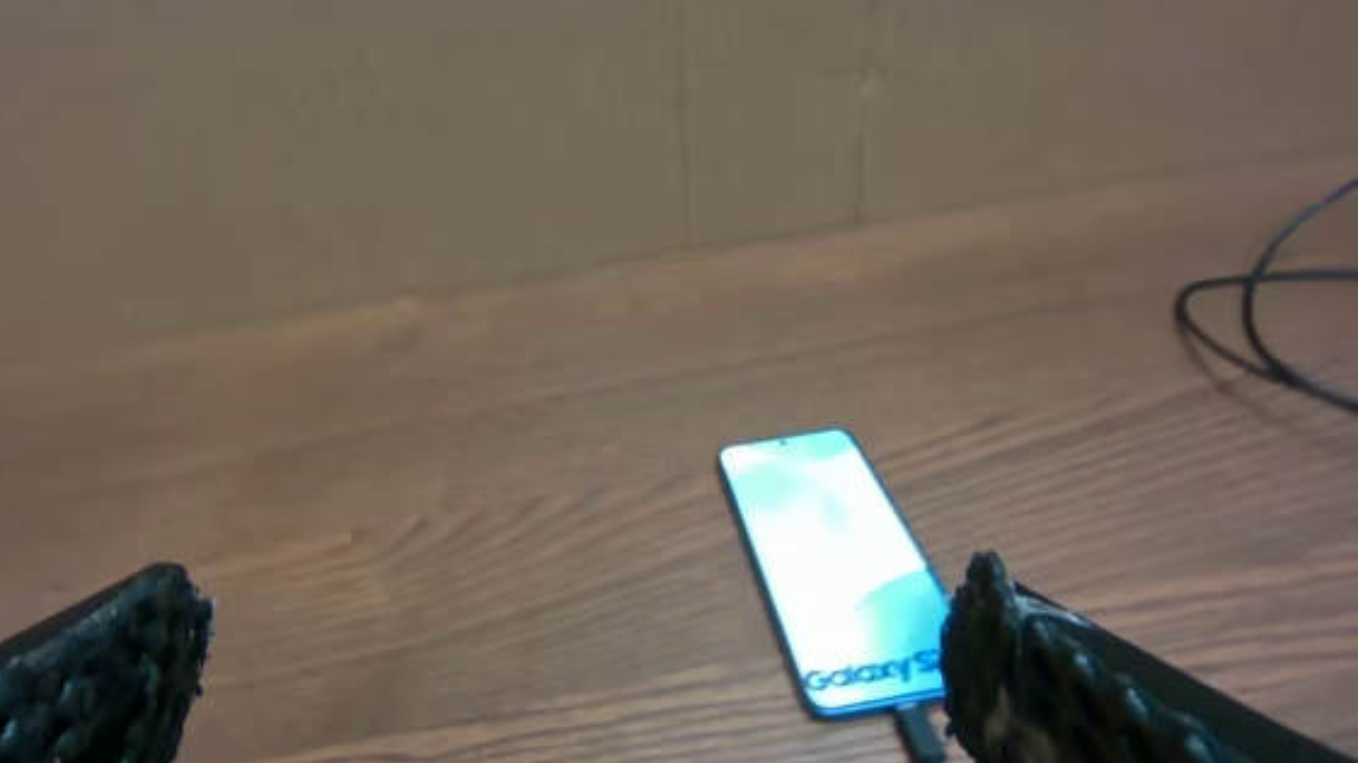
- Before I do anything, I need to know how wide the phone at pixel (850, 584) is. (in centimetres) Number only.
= 7.7
